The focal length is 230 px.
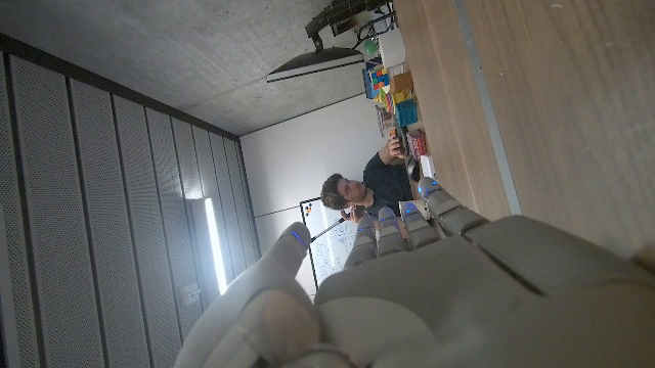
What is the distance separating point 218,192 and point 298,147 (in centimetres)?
90.3

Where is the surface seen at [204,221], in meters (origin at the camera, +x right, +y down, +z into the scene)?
(-0.963, 0.185, 1.755)

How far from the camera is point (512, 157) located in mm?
218

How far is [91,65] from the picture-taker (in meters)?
1.26

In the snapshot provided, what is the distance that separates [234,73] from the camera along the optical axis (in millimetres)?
1587

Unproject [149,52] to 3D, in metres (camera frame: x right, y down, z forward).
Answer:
(-0.993, -0.729, 1.259)

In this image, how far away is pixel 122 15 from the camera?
1.04 m

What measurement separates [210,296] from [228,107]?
144.0cm

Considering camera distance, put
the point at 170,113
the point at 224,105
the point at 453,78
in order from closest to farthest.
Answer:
the point at 453,78 < the point at 170,113 < the point at 224,105

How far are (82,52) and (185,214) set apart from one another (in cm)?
98.5

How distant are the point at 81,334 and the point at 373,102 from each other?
8.241ft

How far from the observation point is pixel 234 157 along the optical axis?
2.42m

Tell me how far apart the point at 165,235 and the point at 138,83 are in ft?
3.04

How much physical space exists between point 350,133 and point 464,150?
2107mm

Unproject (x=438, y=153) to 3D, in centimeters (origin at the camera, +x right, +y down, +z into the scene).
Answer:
(21.8, -7.6, 45.0)

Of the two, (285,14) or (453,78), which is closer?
(453,78)

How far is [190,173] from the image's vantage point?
6.010 feet

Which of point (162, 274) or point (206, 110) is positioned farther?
point (206, 110)

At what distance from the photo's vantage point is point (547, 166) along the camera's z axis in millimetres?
177

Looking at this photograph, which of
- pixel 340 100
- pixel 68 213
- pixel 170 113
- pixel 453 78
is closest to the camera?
pixel 453 78

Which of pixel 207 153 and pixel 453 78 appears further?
pixel 207 153

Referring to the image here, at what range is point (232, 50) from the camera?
1.39 metres

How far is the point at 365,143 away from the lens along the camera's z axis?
2.33 metres
